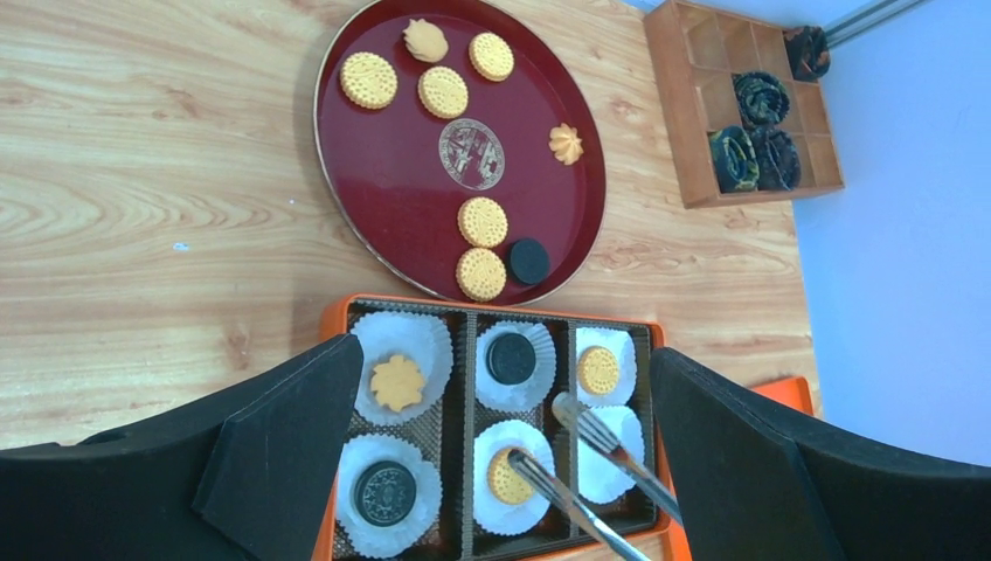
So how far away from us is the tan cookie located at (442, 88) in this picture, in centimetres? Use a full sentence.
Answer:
From where the picture was taken, the tan cookie located at (442, 88) is about 46.2 cm away.
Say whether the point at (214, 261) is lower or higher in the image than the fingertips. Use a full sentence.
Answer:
The point at (214, 261) is higher in the image.
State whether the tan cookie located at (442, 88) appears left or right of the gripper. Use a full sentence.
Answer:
To bring the tool in line with the tan cookie located at (442, 88), nudge it left.
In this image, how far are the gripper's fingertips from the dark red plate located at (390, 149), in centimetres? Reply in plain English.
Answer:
Distance from the fingertips to the dark red plate located at (390, 149): 33.3 cm.
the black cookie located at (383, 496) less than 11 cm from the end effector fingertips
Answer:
No.
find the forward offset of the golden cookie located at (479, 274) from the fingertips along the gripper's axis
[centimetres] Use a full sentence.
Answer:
For the fingertips to be even with the golden cookie located at (479, 274), the arm must advance 21.7 cm.
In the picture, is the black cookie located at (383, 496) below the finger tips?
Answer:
Yes.
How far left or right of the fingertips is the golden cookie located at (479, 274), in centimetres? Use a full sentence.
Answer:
Measured sideways from the fingers, the position of the golden cookie located at (479, 274) is 2.6 cm left.
